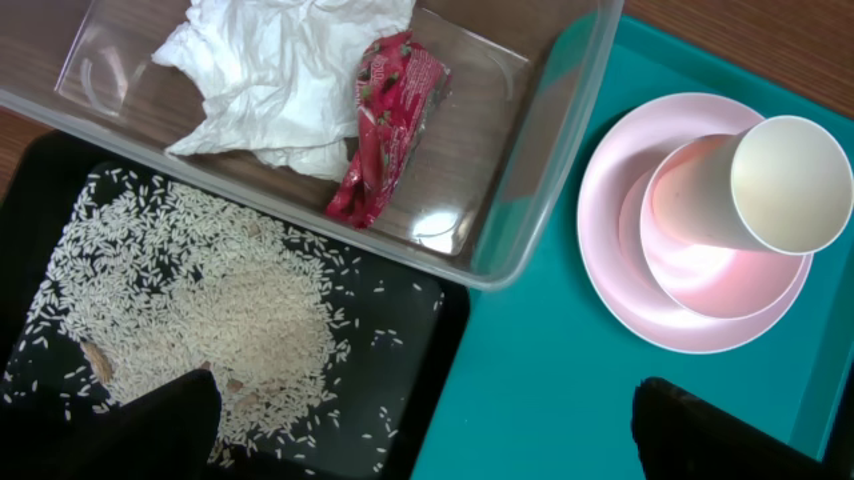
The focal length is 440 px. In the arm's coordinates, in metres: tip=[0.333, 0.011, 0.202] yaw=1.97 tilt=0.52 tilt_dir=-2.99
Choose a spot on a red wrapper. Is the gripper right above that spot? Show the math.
Red wrapper: at (402, 80)
Going straight down, the gripper lands at: (386, 302)
Gap right in the picture ~ 0.006 m
Gap up in the picture ~ 0.138 m
Picture right, in the arm's axes = (cos(yaw), sin(yaw)) = (cos(1.97), sin(1.97)) = (-0.389, 0.921)
Picture up, in the arm's axes = (-sin(yaw), cos(yaw)) = (-0.921, -0.389)
Move = gap right * picture right + gap up * picture up = 0.006 * (-0.389, 0.921) + 0.138 * (-0.921, -0.389) = (-0.129, -0.048) m
New position = tip + move = (0.333, 0.011) + (-0.129, -0.048) = (0.204, -0.037) m
Distance to move = sqrt((-0.129)**2 + (-0.048)**2) = 0.138 m
Lined up (within 0.02 m)? 0.138 >= 0.02, so no
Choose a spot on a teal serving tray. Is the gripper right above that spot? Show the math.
Teal serving tray: at (531, 418)
Going straight down, the gripper lands at: (386, 302)
Gap right in the picture ~ 0.105 m
Gap up in the picture ~ -0.085 m
Picture right, in the arm's axes = (cos(yaw), sin(yaw)) = (cos(1.97), sin(1.97)) = (-0.389, 0.921)
Picture up, in the arm's axes = (-sin(yaw), cos(yaw)) = (-0.921, -0.389)
Move = gap right * picture right + gap up * picture up = 0.105 * (-0.389, 0.921) + (-0.085) * (-0.921, -0.389) = (0.037, 0.130) m
New position = tip + move = (0.333, 0.011) + (0.037, 0.130) = (0.370, 0.141) m
Distance to move = sqrt(0.037**2 + 0.130**2) = 0.135 m
Lined up (within 0.02 m)? 0.135 >= 0.02, so no
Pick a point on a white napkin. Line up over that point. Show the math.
White napkin: at (268, 52)
Going straight down, the gripper lands at: (386, 302)
Gap right in the picture ~ -0.074 m
Gap up in the picture ~ 0.154 m
Picture right, in the arm's axes = (cos(yaw), sin(yaw)) = (cos(1.97), sin(1.97)) = (-0.389, 0.921)
Picture up, in the arm's axes = (-sin(yaw), cos(yaw)) = (-0.921, -0.389)
Move = gap right * picture right + gap up * picture up = -0.074 * (-0.389, 0.921) + 0.154 * (-0.921, -0.389) = (-0.113, -0.128) m
New position = tip + move = (0.333, 0.011) + (-0.113, -0.128) = (0.220, -0.117) m
Distance to move = sqrt((-0.113)**2 + (-0.128)**2) = 0.171 m
Lined up before the move (within 0.02 m)? 0.171 >= 0.02, so no
